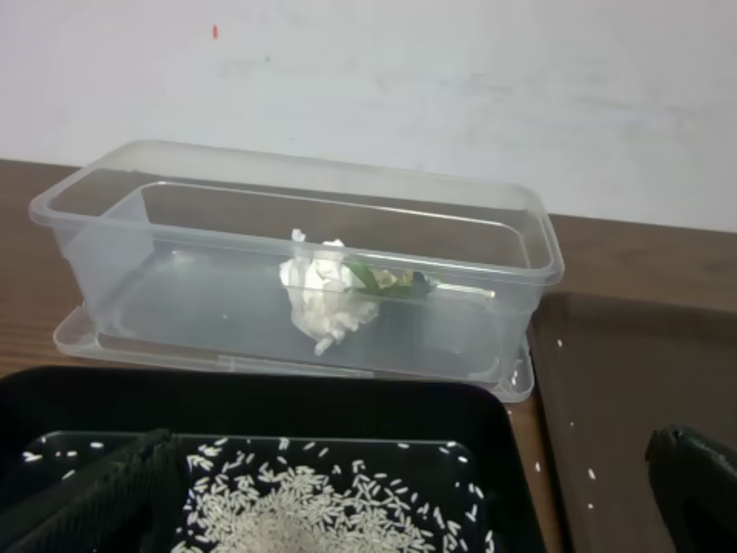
Comparing how far point (5, 105) and point (218, 510) are from the camera, the nearer is point (218, 510).
The z-distance from the camera to point (172, 251) is 306 millimeters.
The vector from point (441, 266) to point (5, 105) has a length of 578 millimeters.
Between point (303, 523) and point (622, 231), the greater distance from the camera belongs to point (622, 231).
Between point (622, 231) and point (648, 192), the distance is 60 millimeters.
Measured from the camera, point (648, 192) is 581 millimeters away.
